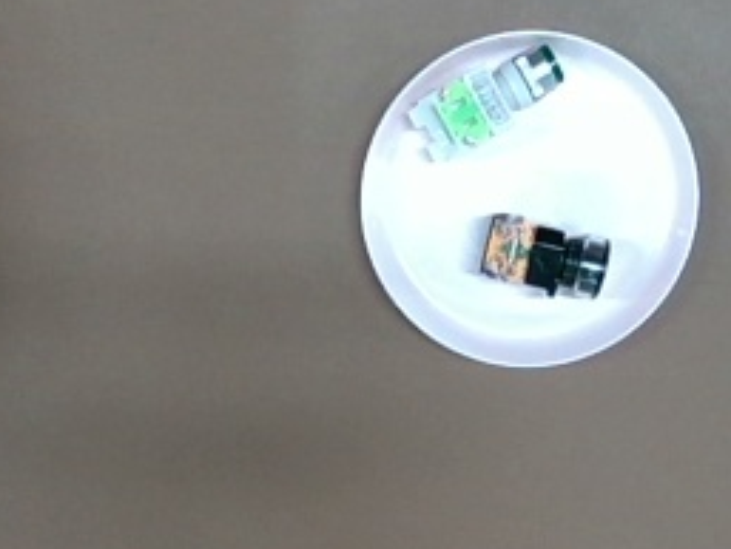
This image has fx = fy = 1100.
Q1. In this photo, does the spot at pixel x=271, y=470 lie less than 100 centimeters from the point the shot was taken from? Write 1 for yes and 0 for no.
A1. 1

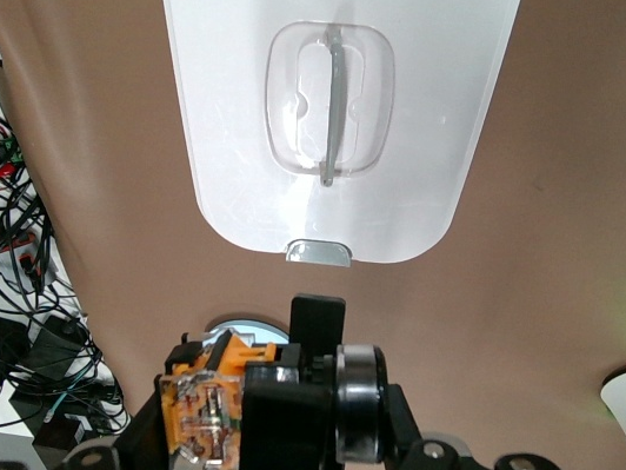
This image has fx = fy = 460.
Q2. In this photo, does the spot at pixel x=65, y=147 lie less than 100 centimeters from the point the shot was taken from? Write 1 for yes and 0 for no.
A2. 1

